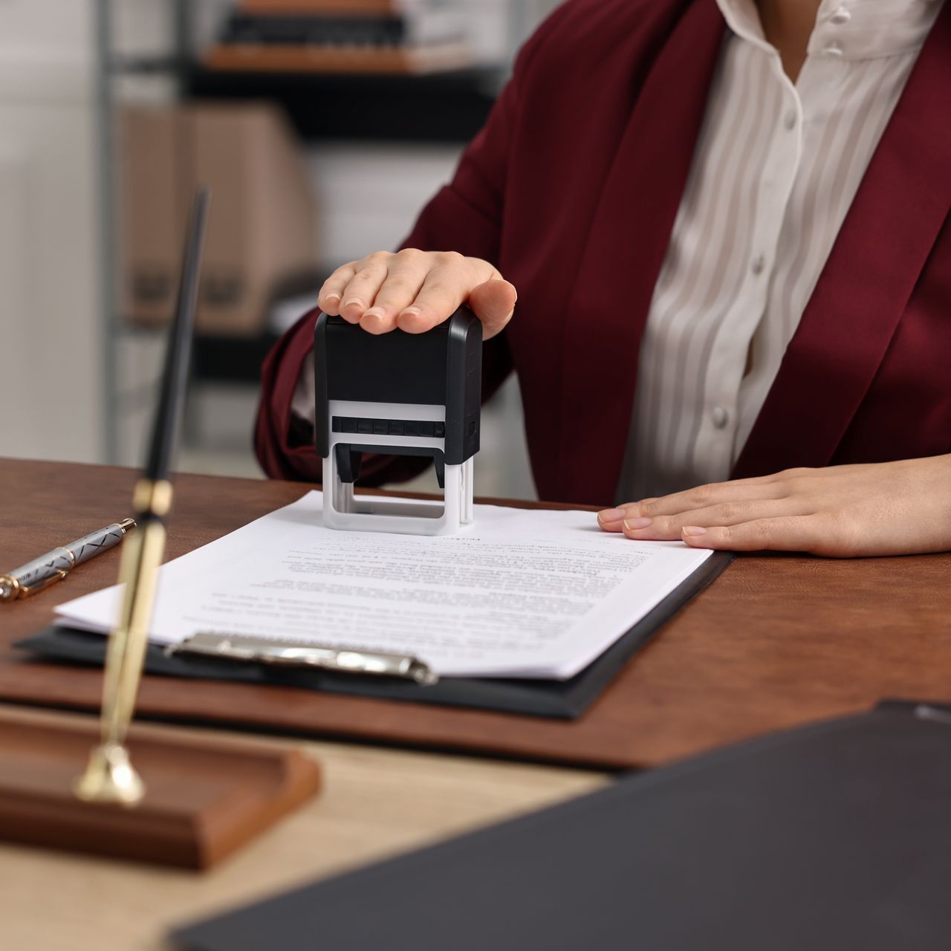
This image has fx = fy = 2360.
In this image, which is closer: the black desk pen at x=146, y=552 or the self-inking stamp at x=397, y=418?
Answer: the black desk pen
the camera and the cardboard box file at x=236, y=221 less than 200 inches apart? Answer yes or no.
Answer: yes
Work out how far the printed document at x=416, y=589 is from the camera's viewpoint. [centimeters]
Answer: 94.2 centimeters
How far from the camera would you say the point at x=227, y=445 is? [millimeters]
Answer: 3062 millimeters
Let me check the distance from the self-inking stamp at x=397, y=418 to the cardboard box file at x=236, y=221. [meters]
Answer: 1.639 meters
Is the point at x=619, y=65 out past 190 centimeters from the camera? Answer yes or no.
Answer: no
